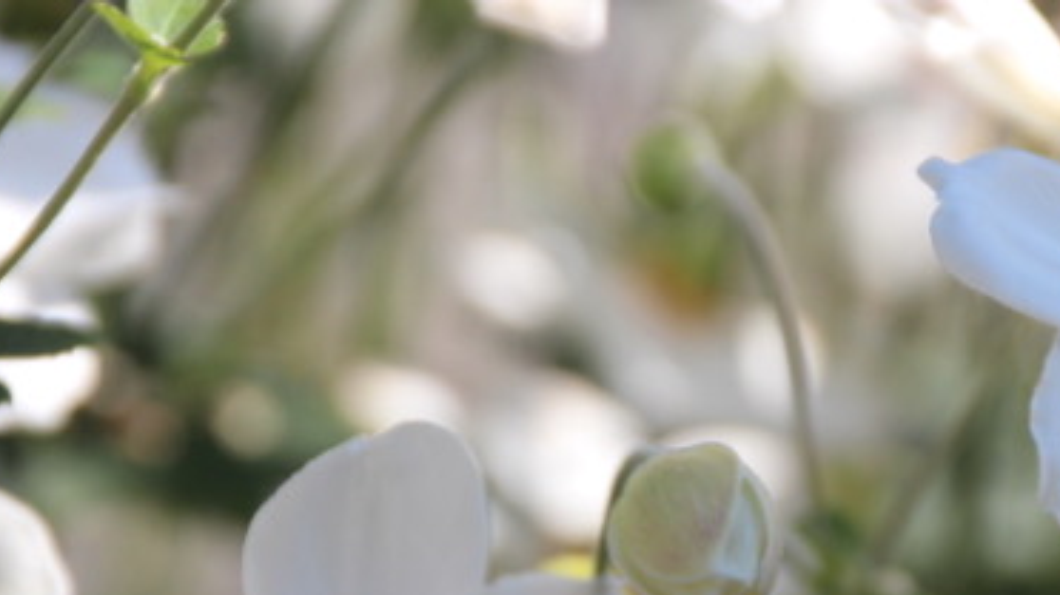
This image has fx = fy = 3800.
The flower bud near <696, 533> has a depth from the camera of 35 centimetres.
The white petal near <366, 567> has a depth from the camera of 37 centimetres.
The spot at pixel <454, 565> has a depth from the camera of 37 centimetres.
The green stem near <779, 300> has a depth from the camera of 44 centimetres.
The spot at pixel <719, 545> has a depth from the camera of 35 centimetres.
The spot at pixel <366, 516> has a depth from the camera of 36 centimetres.
